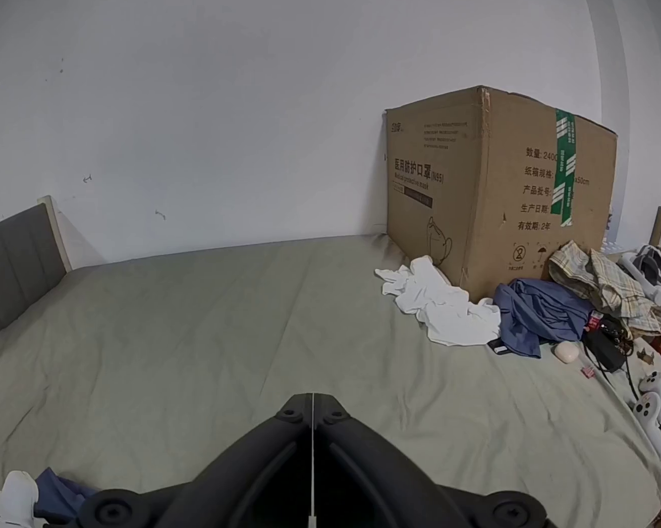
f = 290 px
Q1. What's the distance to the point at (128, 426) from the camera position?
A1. about 0.33 metres

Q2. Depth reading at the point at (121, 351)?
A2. about 0.50 metres

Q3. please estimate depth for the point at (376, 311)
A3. about 0.64 metres

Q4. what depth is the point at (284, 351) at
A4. about 0.52 metres

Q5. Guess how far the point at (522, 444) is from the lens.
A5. about 0.30 metres

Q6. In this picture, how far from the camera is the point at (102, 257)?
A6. about 1.05 metres

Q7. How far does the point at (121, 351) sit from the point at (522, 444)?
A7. about 0.77 metres

